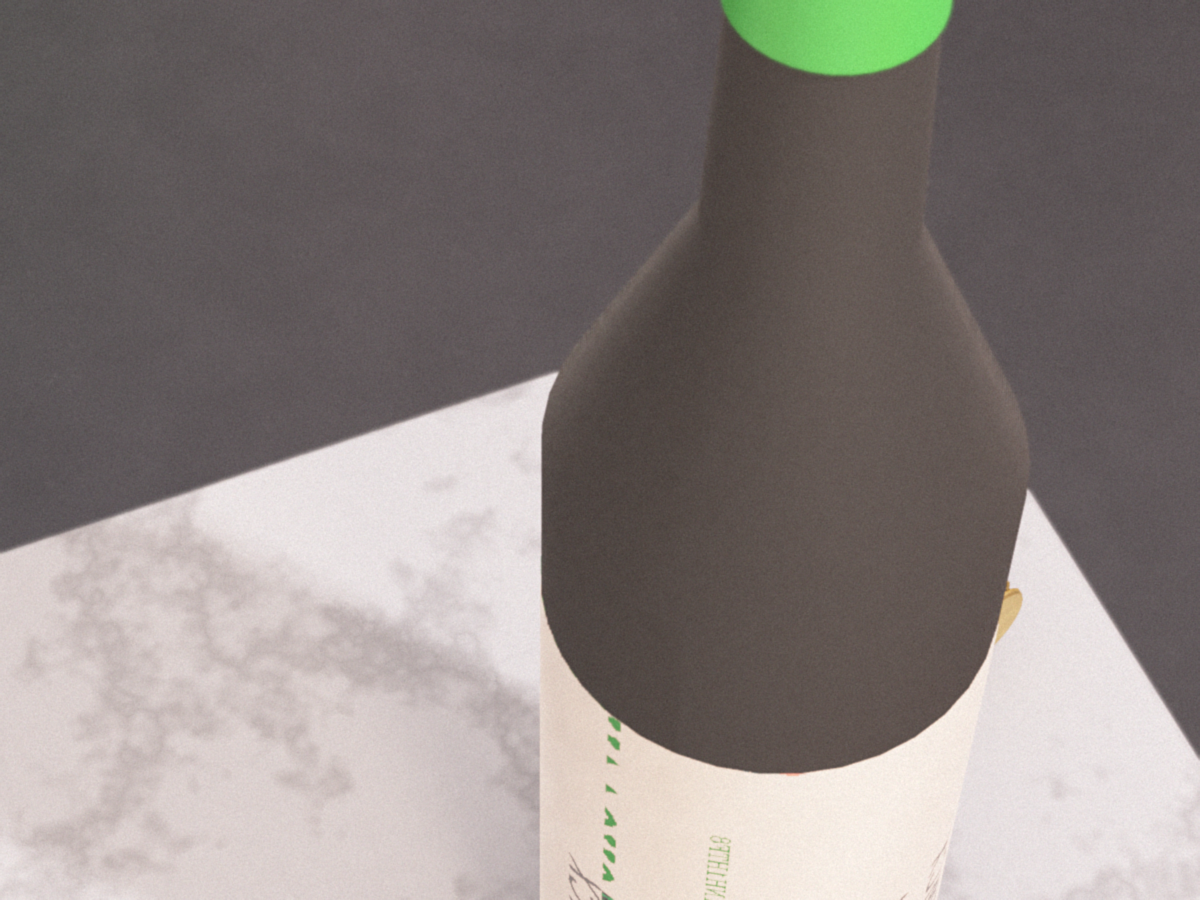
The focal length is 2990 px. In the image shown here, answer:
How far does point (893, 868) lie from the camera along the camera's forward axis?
0.511 metres

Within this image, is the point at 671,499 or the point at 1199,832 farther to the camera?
the point at 1199,832

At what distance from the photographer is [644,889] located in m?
0.513

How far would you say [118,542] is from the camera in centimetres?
67.7

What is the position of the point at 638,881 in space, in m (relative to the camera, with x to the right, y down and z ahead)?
(0.007, 0.074, 0.512)

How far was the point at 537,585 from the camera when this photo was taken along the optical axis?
26.46 inches

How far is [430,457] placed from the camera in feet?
2.274

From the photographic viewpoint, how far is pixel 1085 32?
6.470 ft

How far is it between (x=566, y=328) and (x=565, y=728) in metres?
1.323

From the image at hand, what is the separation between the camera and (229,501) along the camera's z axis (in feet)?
2.246

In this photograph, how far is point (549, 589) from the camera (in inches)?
18.80

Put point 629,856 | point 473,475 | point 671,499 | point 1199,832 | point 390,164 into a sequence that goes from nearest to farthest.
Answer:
point 671,499
point 629,856
point 1199,832
point 473,475
point 390,164

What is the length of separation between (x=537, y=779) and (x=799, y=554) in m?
0.220

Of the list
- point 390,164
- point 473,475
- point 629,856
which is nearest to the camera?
point 629,856

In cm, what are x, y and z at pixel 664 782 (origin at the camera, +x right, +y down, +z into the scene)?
(1.0, 5.3, 48.1)

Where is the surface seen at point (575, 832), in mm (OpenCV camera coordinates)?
(-4, 66, 520)

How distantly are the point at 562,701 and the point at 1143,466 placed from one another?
4.294 ft

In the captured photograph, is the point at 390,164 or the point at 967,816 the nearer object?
the point at 967,816

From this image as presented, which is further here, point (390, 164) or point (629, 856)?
point (390, 164)

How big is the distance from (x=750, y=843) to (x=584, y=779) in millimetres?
31

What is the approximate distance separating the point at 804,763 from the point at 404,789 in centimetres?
18.9

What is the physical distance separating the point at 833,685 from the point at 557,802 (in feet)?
0.286

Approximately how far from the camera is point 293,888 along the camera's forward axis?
24.63 inches
